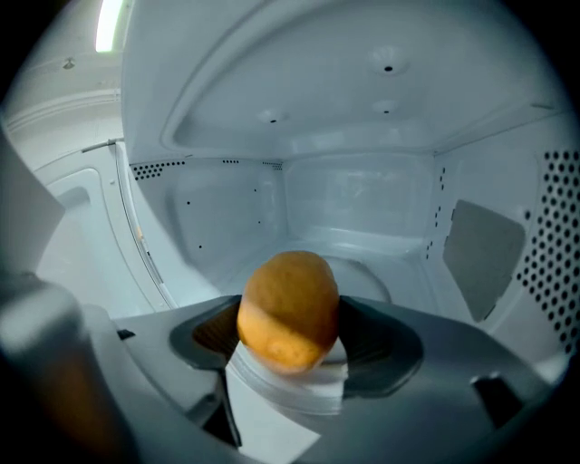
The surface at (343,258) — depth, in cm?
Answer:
22.2
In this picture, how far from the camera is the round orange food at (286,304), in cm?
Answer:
6.7
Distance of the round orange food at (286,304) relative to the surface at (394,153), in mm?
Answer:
258
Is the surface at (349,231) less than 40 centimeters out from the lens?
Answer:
yes
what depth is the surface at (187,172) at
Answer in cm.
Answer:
13.8
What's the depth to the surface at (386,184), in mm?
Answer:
200
